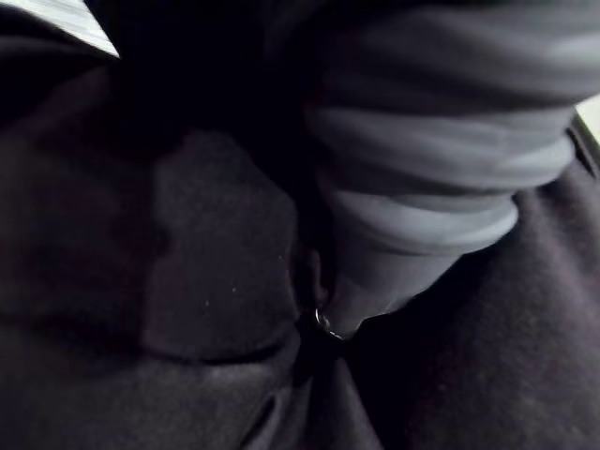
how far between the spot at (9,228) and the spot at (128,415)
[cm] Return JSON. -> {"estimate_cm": 6.4}
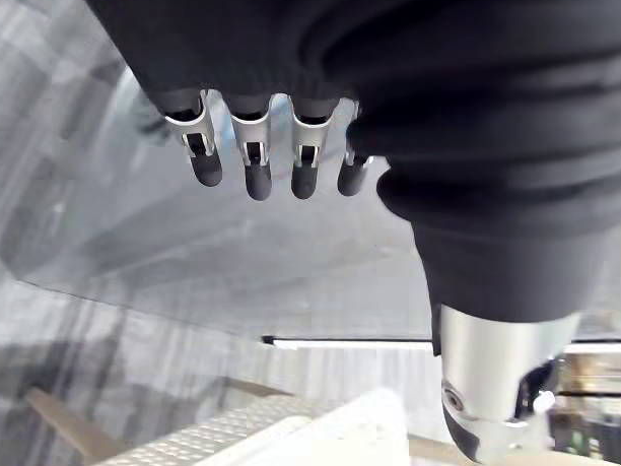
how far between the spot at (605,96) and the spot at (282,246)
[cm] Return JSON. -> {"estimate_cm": 28.9}
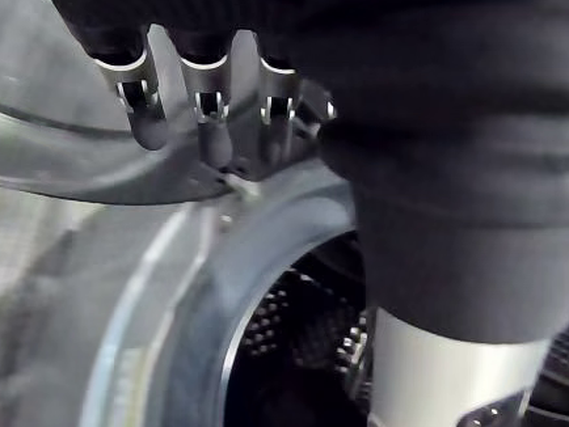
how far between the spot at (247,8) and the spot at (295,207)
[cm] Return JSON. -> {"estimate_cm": 29.2}
